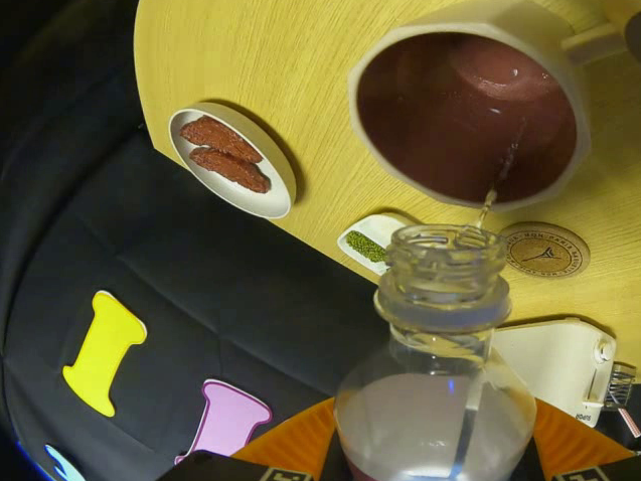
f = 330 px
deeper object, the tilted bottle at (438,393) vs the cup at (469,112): the cup
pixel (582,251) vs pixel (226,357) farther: pixel (226,357)
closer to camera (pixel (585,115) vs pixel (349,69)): pixel (585,115)
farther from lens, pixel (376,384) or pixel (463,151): pixel (463,151)
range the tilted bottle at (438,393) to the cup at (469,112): 153 millimeters
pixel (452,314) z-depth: 73 millimeters
